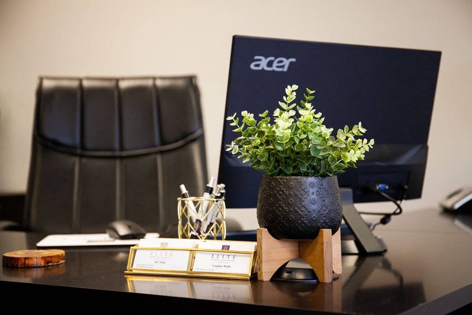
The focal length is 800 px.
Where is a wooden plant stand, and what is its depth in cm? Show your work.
Position in the image: (301, 249)
Opposite edges: (257, 254), (340, 254)
Apparent size = 340 - 257 = 83 px
Physical size: about 12.9 cm
Depth = focal length * physical size / apparent size = 800 * 12.9 / 83 = 124.3 cm
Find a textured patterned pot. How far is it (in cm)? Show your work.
Position in the image: (298, 205)
Opposite edges: (257, 206), (341, 205)
Apparent size = sqrt((341 - 257)^2 + (206 - 205)^2) = 84 px
Physical size: about 13.0 cm
Depth = focal length * physical size / apparent size = 800 * 13.0 / 84 = 123.8 cm
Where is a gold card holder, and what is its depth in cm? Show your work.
Position in the image: (190, 264)
Opposite edges: (128, 260), (256, 263)
Apparent size = sqrt((256 - 128)^2 + (263 - 260)^2) = 128 px
Physical size: about 20.2 cm
Depth = focal length * physical size / apparent size = 800 * 20.2 / 128 = 126.2 cm
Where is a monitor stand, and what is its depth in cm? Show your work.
Position in the image: (357, 230)
Opposite edges: (340, 188), (368, 254)
Apparent size = sqrt((368 - 340)^2 + (254 - 188)^2) = 72 px
Physical size: about 14.0 cm
Depth = focal length * physical size / apparent size = 800 * 14.0 / 72 = 155.6 cm
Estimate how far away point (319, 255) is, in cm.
123.6
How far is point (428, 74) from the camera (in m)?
1.63
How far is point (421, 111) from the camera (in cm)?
164.8
